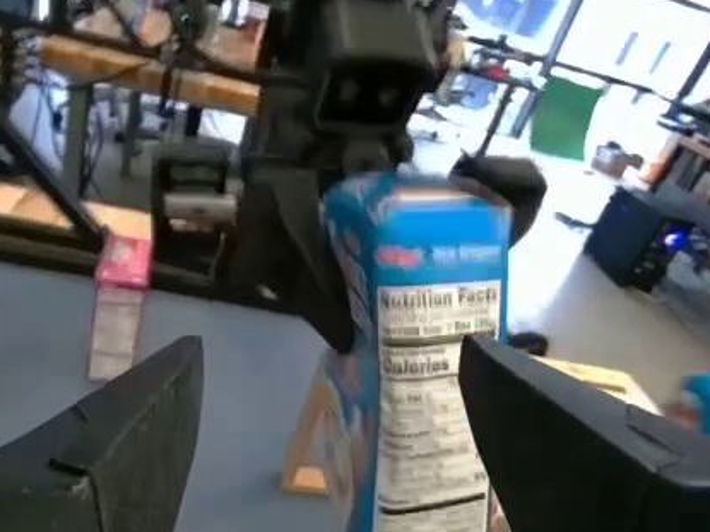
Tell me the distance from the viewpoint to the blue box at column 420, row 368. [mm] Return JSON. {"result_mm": 163}
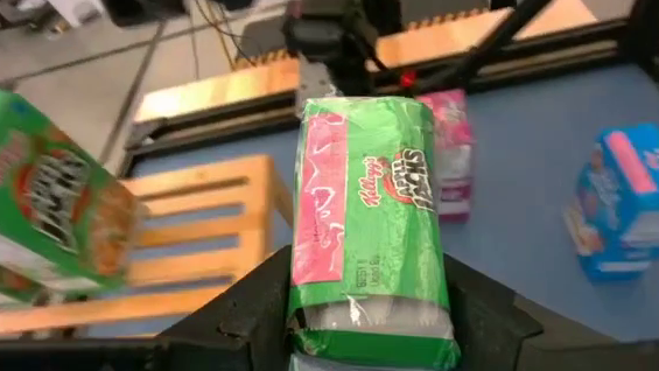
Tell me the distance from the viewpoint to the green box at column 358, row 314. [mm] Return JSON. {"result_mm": 76}
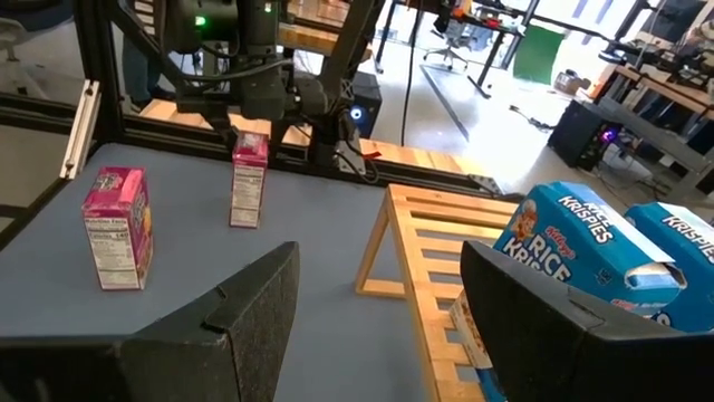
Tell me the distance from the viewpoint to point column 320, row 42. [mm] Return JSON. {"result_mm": 1501}
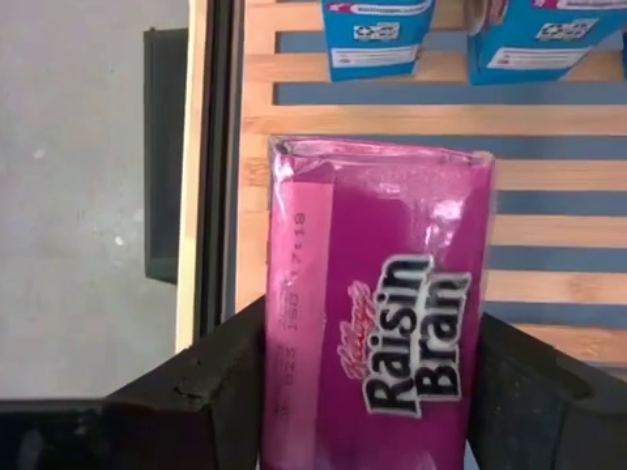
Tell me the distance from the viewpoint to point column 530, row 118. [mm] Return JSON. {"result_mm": 203}
